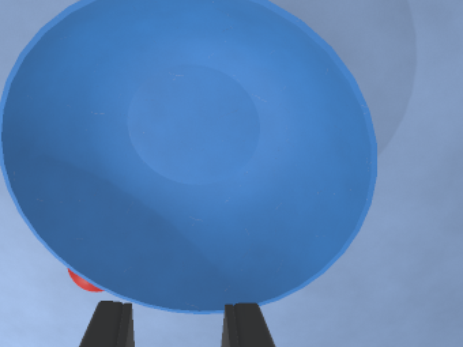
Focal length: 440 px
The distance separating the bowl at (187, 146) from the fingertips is eighteen centimetres.
